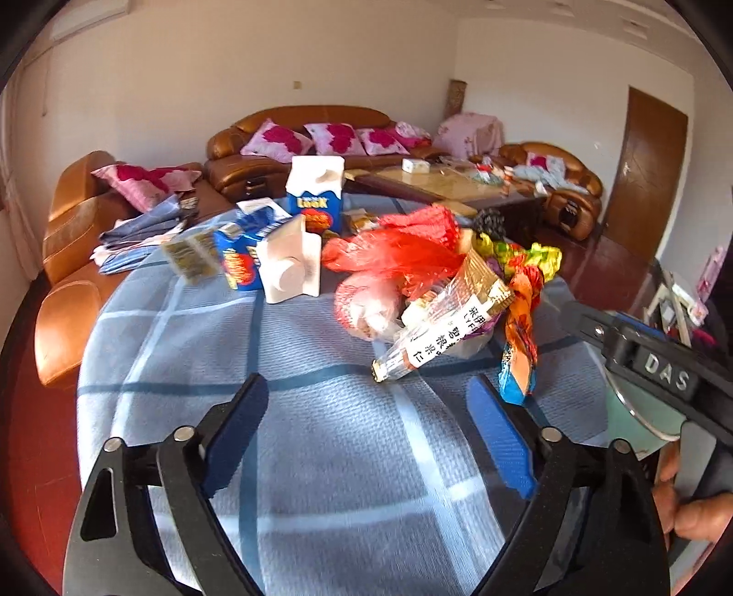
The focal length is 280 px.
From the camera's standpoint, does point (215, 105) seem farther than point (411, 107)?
No

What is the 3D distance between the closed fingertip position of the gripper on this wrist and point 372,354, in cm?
9.4

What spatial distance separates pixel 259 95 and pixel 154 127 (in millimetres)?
1024

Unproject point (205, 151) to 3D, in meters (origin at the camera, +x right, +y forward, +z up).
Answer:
(-1.444, 1.966, 1.343)

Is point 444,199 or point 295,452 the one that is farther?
point 444,199

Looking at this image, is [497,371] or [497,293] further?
[497,371]

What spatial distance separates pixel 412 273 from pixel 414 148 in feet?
9.205

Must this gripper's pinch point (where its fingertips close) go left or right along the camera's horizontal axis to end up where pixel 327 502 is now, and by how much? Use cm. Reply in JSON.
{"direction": "left", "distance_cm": 2.1}

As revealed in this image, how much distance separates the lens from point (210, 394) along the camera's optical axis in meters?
0.176

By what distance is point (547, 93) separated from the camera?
234.2cm

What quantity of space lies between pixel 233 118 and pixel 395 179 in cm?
182.3

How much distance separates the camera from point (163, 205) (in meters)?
0.863

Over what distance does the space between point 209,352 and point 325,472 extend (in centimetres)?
13.7

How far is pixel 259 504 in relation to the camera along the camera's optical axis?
0.118m

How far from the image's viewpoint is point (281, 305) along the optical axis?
266 millimetres

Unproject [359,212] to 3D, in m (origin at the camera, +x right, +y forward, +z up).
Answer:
(-0.011, 0.435, 0.142)

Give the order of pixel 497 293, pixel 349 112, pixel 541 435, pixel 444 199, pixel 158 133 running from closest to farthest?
pixel 541 435
pixel 497 293
pixel 444 199
pixel 158 133
pixel 349 112

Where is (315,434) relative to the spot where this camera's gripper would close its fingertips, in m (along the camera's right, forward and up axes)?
(-0.032, 0.033, -0.049)

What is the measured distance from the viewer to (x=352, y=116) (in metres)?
2.402

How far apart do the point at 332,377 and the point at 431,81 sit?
4.351m

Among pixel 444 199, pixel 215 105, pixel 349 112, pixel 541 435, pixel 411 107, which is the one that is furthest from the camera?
pixel 411 107

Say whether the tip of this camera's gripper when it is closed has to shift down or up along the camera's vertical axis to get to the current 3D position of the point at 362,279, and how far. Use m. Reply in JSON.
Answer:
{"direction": "up", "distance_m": 0.052}

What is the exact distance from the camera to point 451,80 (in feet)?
10.614

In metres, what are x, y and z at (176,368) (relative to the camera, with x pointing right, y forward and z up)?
(-0.153, 0.186, -0.054)

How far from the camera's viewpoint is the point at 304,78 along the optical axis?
2.132 meters

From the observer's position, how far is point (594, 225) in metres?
2.000

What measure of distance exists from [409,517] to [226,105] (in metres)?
2.853
